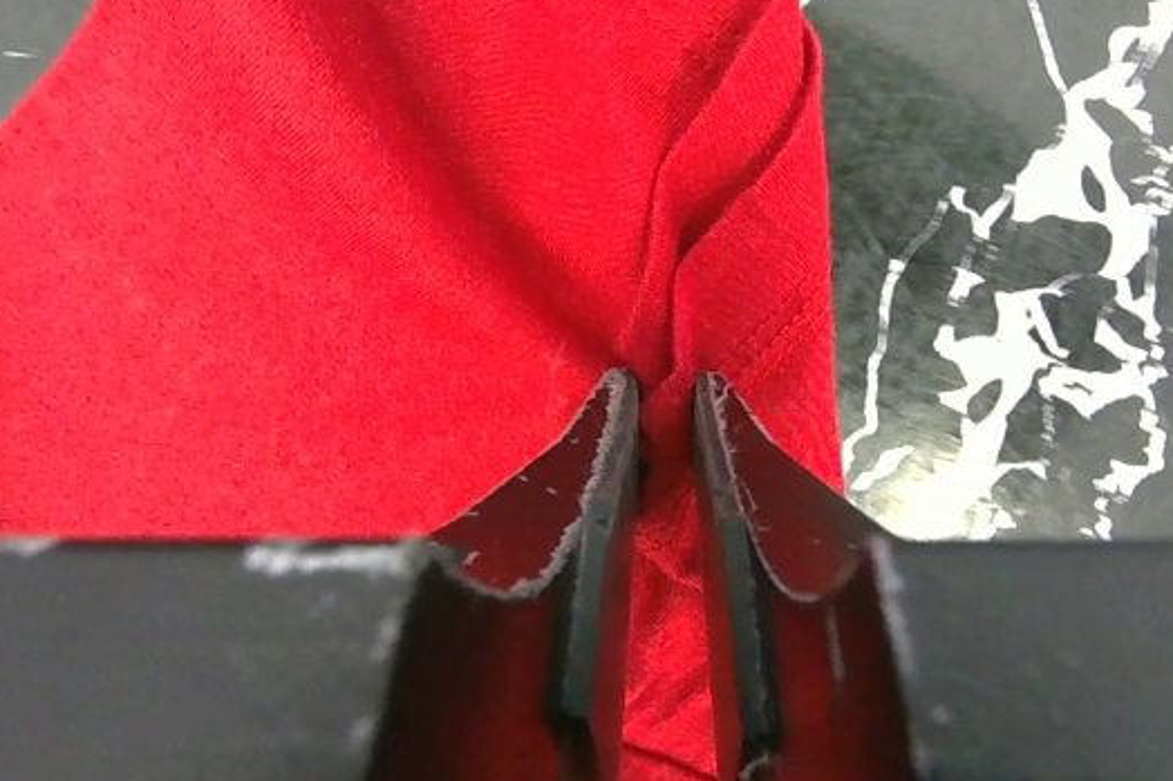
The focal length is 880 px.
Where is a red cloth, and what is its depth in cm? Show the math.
Pixel: (424, 126)
Opposite edges: (60, 59), (831, 367)
Span in pixels = sqrt((831 - 60)^2 + (367 - 59)^2) = 830 px
Real span: about 13.3 cm
Distance from the camera = focal length * real span / span in pixels = 880 * 13.3 / 830 = 14.1 cm
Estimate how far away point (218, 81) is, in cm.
13.6
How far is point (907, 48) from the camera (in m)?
0.151
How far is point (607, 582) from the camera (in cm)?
8.7
